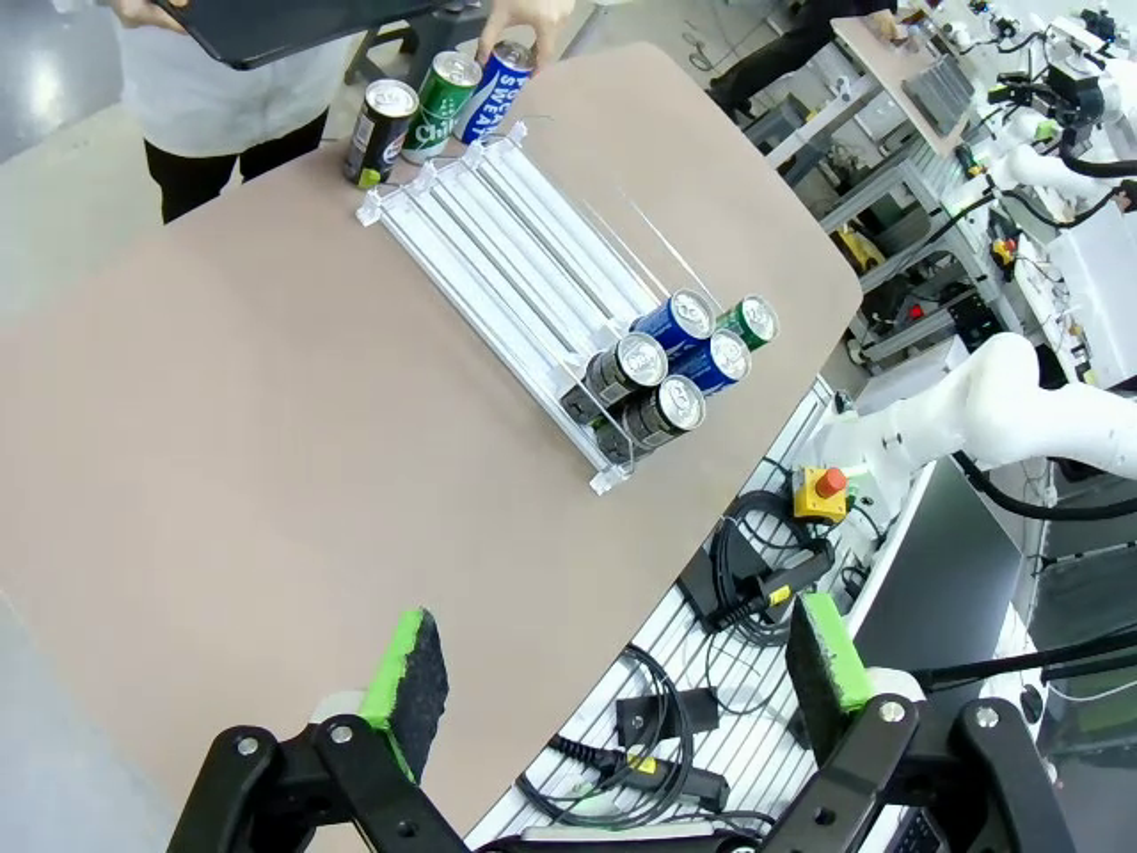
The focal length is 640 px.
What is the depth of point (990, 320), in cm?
224.5
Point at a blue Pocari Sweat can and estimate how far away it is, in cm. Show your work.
Position in the image: (681, 320)
Edge pixels: (661, 304), (692, 347)
Size in pixels = √((692 - 661)² + (347 - 304)²) = 53 px
True size ≈ 5.0 cm
Depth = focal length · true size / size in pixels = 640 · 5.0 / 53 = 60.4 cm
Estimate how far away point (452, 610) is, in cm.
53.7
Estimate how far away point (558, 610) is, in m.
0.58
